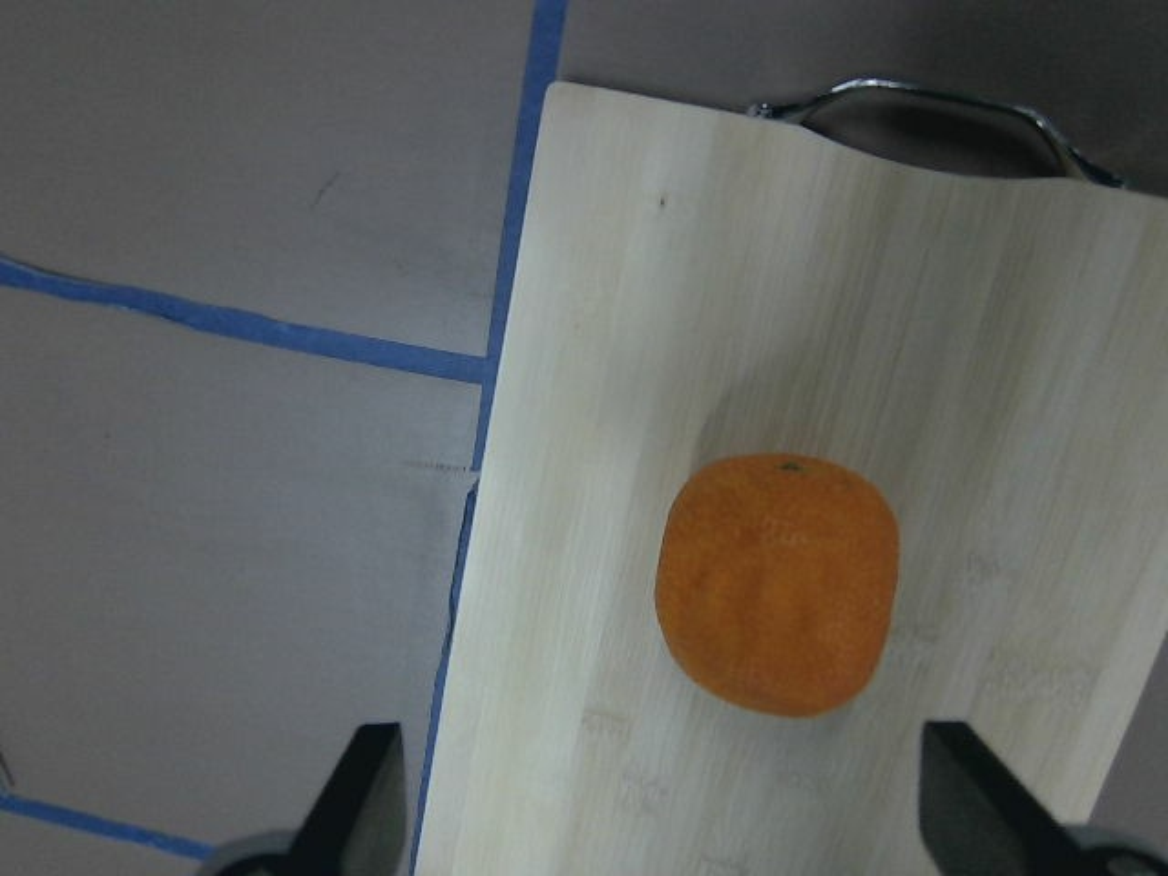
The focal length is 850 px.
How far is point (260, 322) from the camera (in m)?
0.31
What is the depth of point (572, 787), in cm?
32.9
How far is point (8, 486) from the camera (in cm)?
33.8
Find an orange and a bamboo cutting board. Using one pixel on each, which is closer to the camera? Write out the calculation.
Orange: pixel (780, 546), depth ≈ 22.9 cm
Bamboo cutting board: pixel (740, 283), depth ≈ 27.6 cm
Depths: 22.9 < 27.6
Closer: orange
